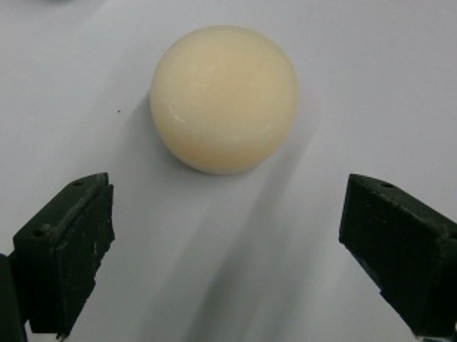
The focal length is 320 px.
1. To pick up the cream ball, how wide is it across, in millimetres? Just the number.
64
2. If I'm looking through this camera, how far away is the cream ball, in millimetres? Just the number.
131
